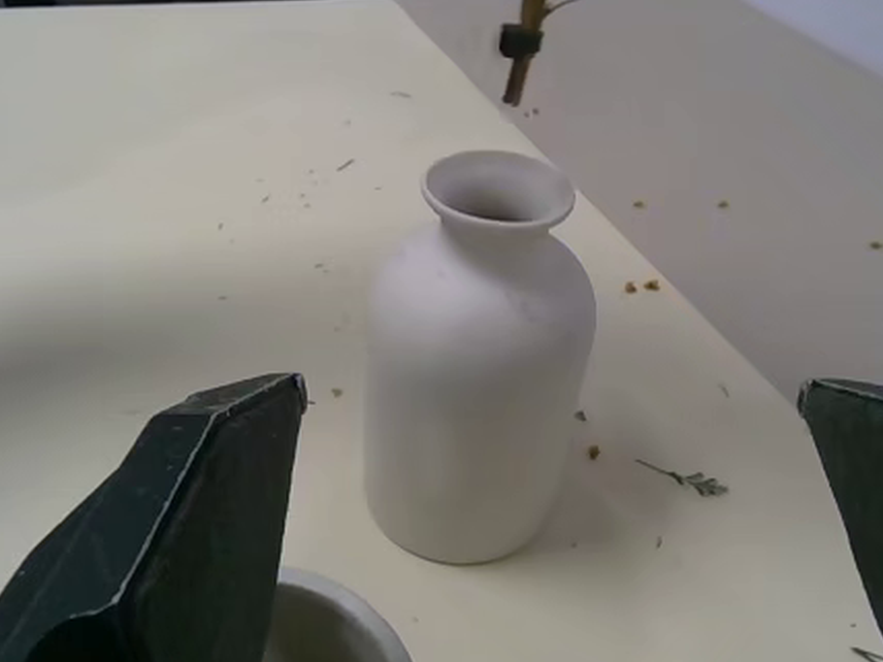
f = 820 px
Q: Edge to edge, how wide is the bottle vase @ (475, 370)?
A: around 7.1 cm
Q: I'd like the real length of the bottle vase @ (475, 370), please.
A: around 14.4 cm
Q: Depth to the cylinder vase @ (335, 642), please.
A: around 15.0 cm
